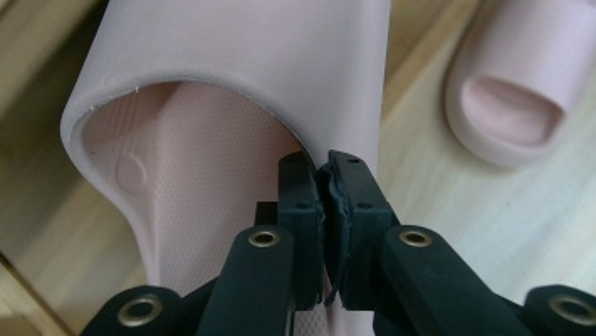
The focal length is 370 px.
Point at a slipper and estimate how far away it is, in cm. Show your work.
Pixel: (524, 59)
Endpoints: (464, 42), (580, 91)
Apparent span = √((580 - 464)² + (91 - 42)²) = 126 px
Actual span ≈ 10.6 cm
Distance from the camera = focal length · actual span / apparent span = 370 · 10.6 / 126 = 31.1 cm
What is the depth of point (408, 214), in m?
0.352
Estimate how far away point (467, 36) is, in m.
0.361
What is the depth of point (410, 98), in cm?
37.1
